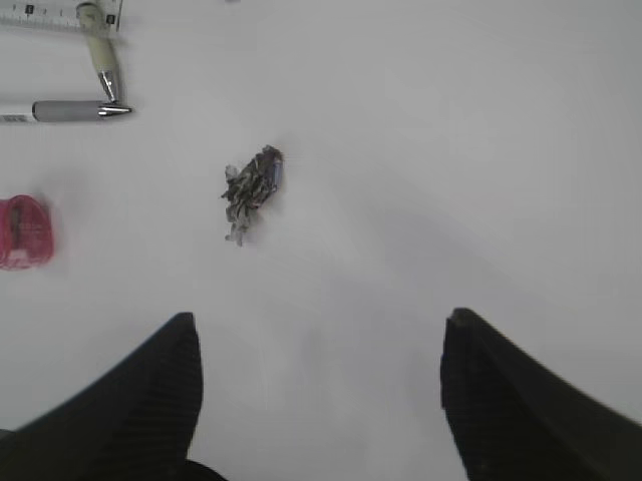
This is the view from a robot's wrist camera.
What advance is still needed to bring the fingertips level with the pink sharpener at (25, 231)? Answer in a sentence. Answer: Ignoring sideways offset, the pink sharpener at (25, 231) is ahead of the fingertips along the gripper's pointing direction by 15.2 centimeters.
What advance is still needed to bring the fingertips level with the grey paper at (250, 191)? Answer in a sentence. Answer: Ignoring sideways offset, the grey paper at (250, 191) is ahead of the fingertips along the gripper's pointing direction by 14.8 centimeters.
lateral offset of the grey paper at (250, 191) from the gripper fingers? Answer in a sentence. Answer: The lateral move that lines the hand up with the grey paper at (250, 191) is 3.4 centimeters to the left.
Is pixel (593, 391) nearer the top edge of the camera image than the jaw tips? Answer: No.
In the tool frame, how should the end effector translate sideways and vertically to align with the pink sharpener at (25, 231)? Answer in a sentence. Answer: The sideways and vertical offset from the gripper's axis to the pink sharpener at (25, 231) is 15.9 centimeters to the left and 4.6 centimeters down.
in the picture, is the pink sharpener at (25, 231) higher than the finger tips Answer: Yes.
